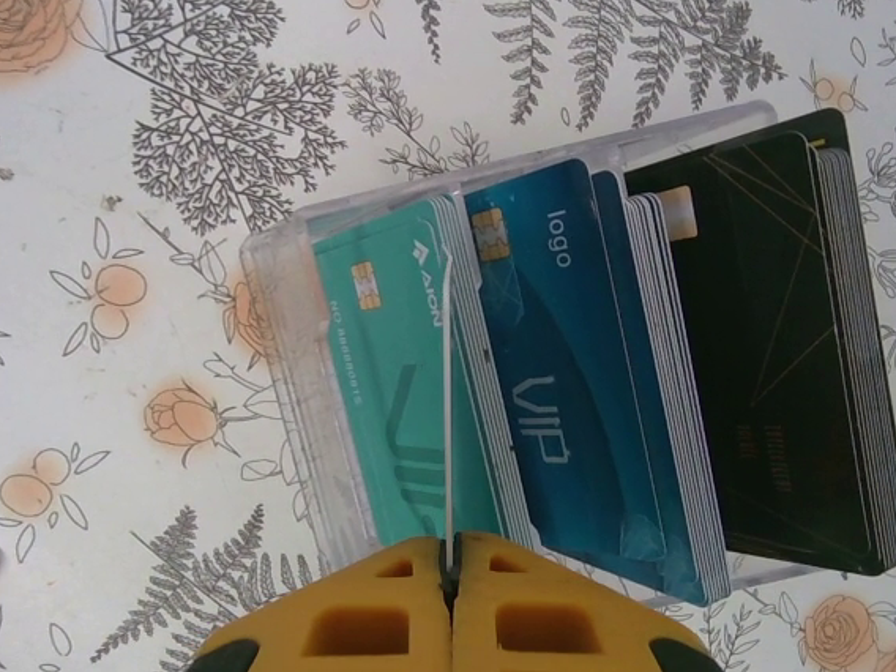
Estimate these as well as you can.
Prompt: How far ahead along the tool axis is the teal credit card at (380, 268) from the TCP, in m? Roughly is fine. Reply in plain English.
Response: The along-axis distance from the fingertips to the teal credit card at (380, 268) works out to 0.06 meters.

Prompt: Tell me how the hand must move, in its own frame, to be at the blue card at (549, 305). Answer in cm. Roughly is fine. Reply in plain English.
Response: In the end effector's own frame, reaching the blue card at (549, 305) takes a move of 2 centimeters right, 2 centimeters up and 5 centimeters forward.

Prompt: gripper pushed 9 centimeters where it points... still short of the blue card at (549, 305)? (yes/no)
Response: no

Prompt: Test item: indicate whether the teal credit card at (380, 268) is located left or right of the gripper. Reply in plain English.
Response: Relative to my fingers, the teal credit card at (380, 268) is on my left.

